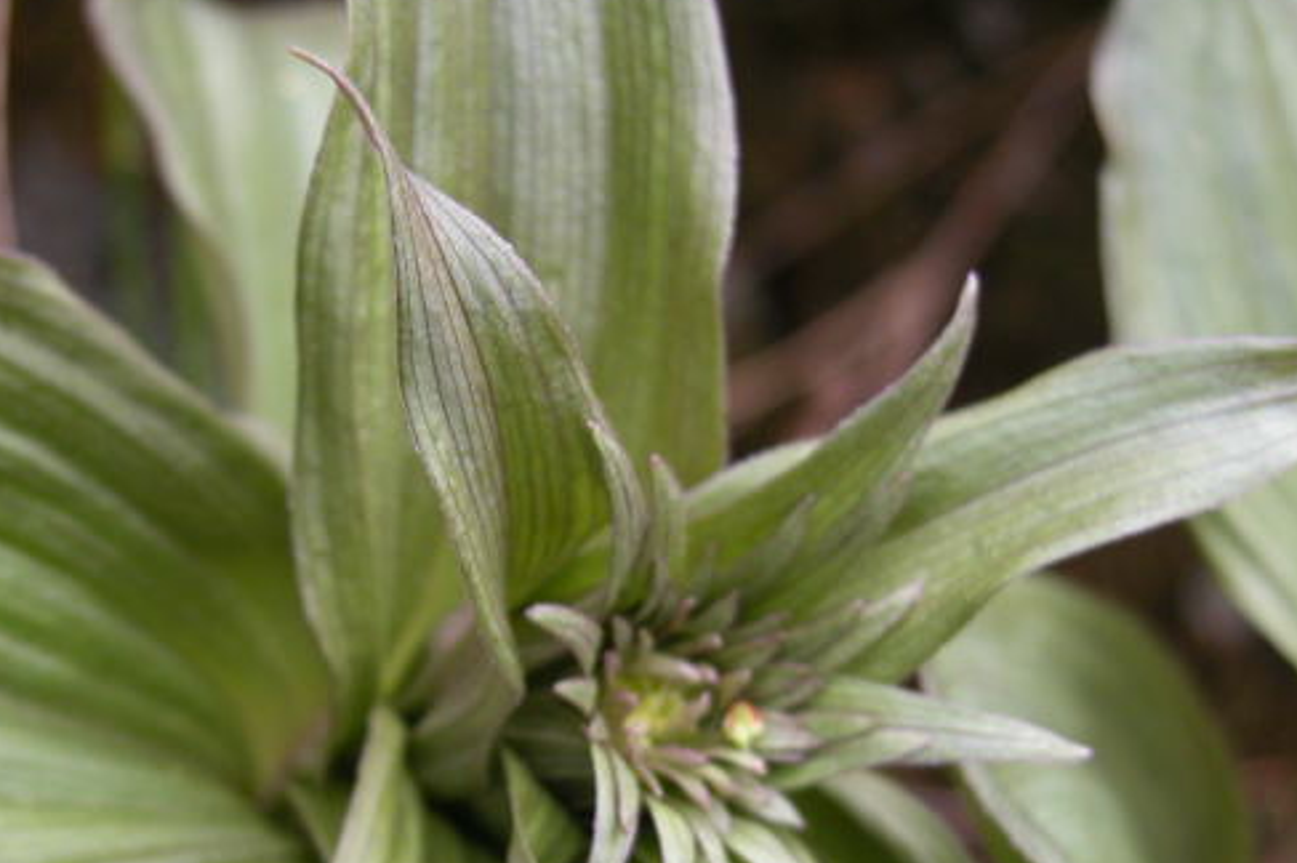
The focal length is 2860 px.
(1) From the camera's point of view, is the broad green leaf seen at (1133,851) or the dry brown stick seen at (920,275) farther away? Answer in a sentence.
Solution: In terms of distance to the camera, between the dry brown stick seen at (920,275) and the broad green leaf seen at (1133,851) the larger belongs to the dry brown stick.
